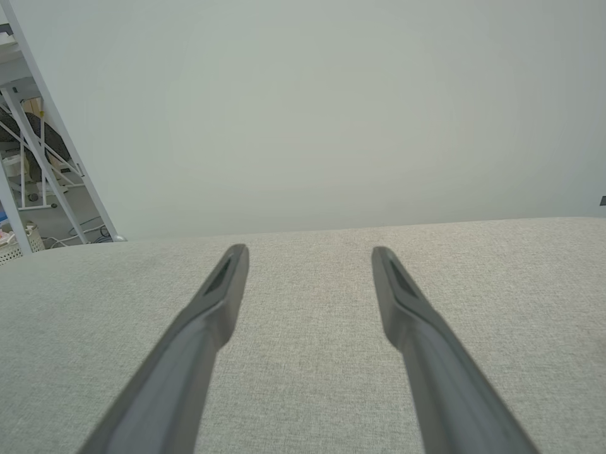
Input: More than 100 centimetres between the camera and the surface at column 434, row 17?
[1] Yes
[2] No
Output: [2] No
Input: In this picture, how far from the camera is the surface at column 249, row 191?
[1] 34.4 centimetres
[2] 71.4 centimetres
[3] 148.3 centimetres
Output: [2] 71.4 centimetres
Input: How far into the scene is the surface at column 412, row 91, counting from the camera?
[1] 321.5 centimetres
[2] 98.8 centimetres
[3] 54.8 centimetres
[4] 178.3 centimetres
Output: [3] 54.8 centimetres
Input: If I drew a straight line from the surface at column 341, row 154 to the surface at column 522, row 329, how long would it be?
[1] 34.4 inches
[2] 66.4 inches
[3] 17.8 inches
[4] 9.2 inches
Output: [3] 17.8 inches
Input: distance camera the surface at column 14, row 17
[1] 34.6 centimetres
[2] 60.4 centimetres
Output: [2] 60.4 centimetres
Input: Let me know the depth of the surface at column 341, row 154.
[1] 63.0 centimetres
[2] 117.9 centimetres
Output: [1] 63.0 centimetres
